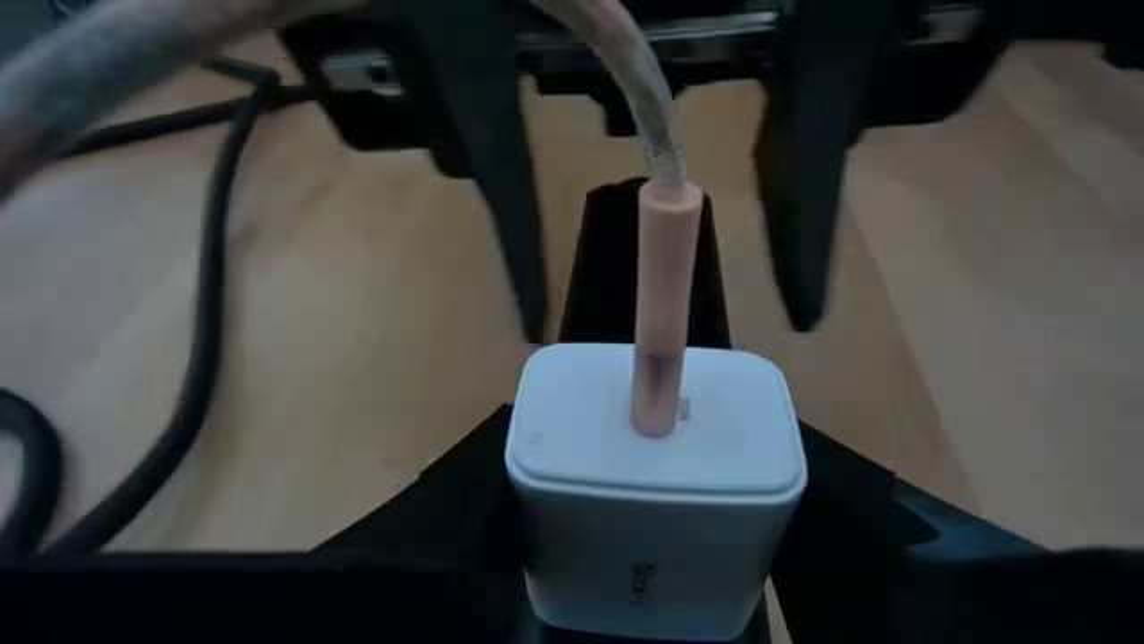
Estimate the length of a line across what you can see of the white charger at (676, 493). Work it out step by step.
Actual span ≈ 3.7 cm
Edge pixels: (513, 484), (797, 500)
Span in pixels = √((797 - 513)² + (500 - 484)²) = 284 px
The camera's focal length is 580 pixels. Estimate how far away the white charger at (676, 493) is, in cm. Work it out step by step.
Depth = focal length · actual span / span in pixels = 580 · 3.7 / 284 = 7.6 cm
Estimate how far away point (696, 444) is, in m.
0.08
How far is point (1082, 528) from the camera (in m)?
0.18
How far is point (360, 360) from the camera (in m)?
0.22
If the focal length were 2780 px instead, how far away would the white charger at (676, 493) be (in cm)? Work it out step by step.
Depth = focal length · actual span / span in pixels = 2780 · 3.7 / 284 = 36.2 cm
